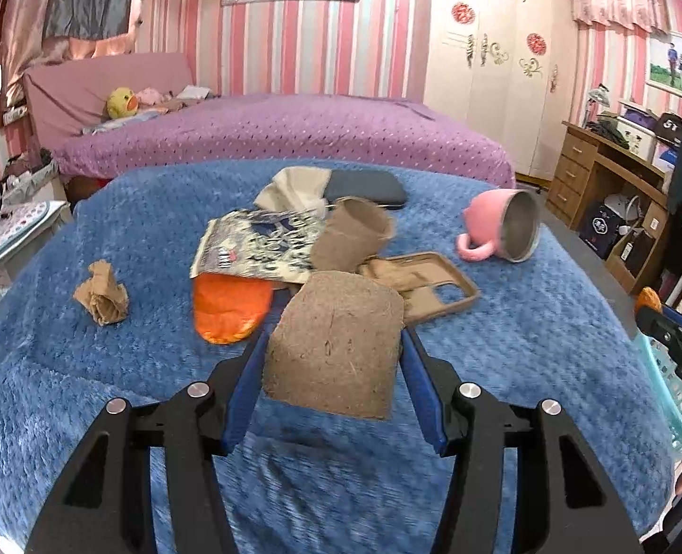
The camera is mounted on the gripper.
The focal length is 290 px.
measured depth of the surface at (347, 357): 4.2 in
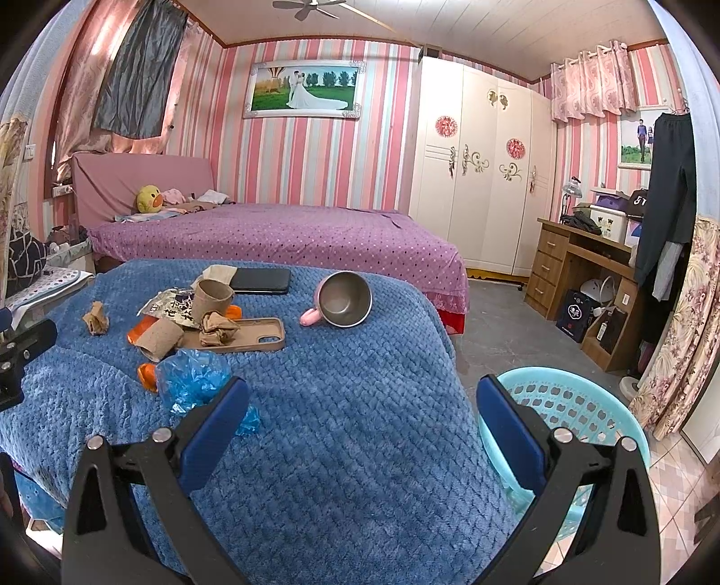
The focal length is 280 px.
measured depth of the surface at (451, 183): 90.0 in
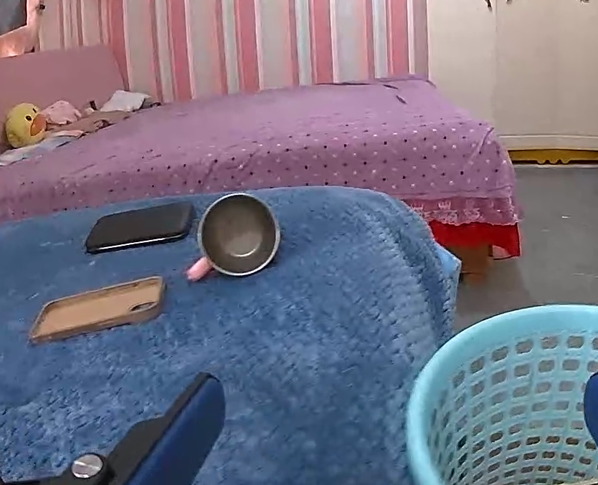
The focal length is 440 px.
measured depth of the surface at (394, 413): 9.9 in
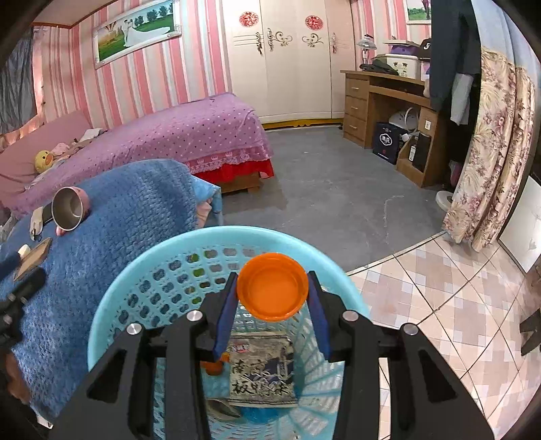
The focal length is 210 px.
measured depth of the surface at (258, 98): 80.0 in
